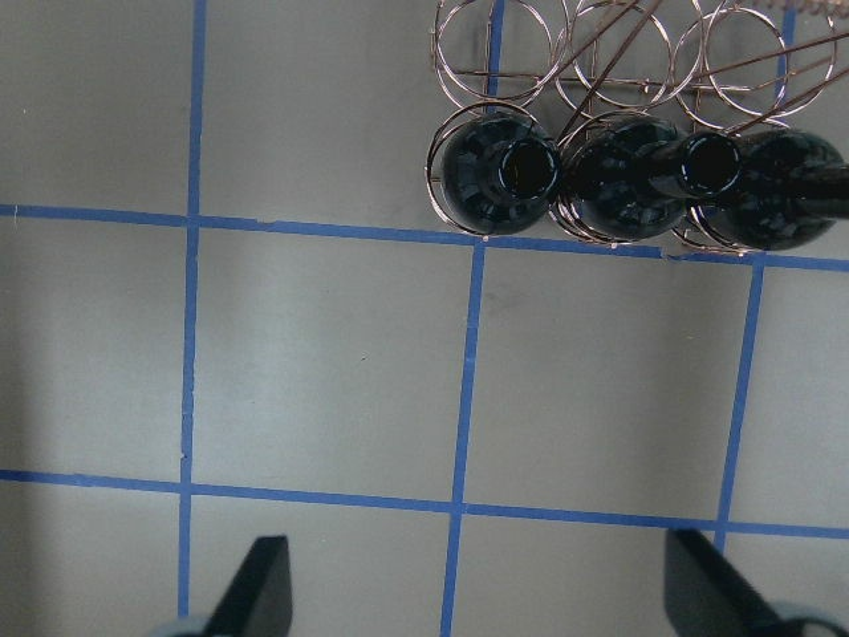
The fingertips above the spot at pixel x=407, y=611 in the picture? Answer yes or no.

Yes.

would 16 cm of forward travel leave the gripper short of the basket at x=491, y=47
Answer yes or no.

Yes.

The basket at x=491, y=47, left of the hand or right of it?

Should be right.

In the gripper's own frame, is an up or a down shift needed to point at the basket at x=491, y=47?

It's up.

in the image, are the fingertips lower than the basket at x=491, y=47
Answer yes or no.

Yes.

